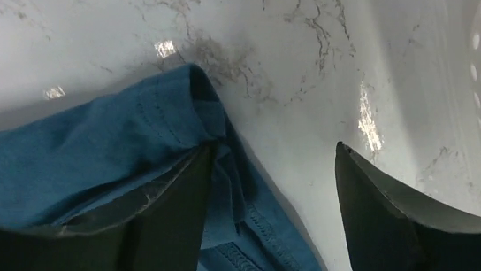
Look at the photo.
How much left-right adjustment before the fingers are lined up with the blue cloth near x=124, y=138 (centimeters)?
5.8 cm to the left, roughly.
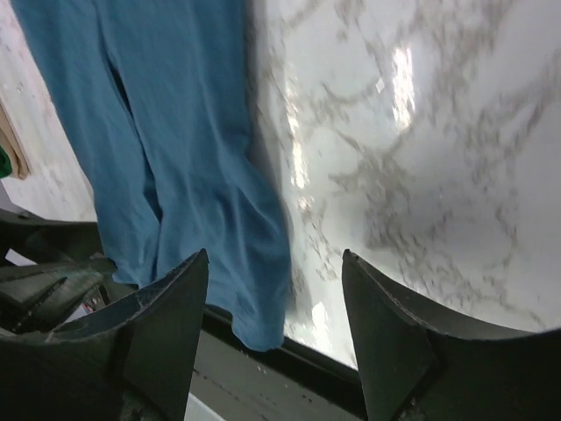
How much left-right adjustment before the fingers are lined up with the cloth near x=145, y=76 (centimeters)?
7.2 cm to the left, roughly.
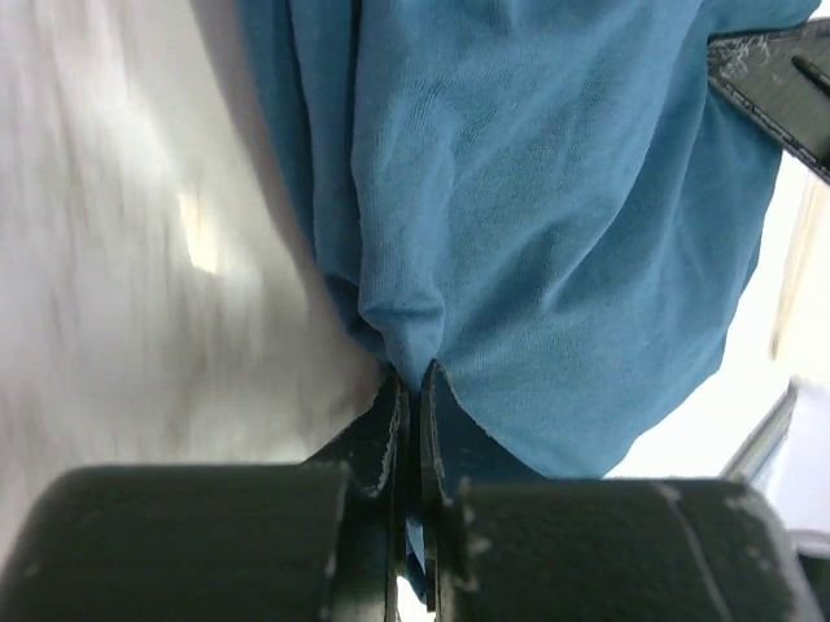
How much left-right adjustment before the fingers are lined up with the cloth near x=532, y=195 (centimeters)?
3.7 cm to the right, roughly.
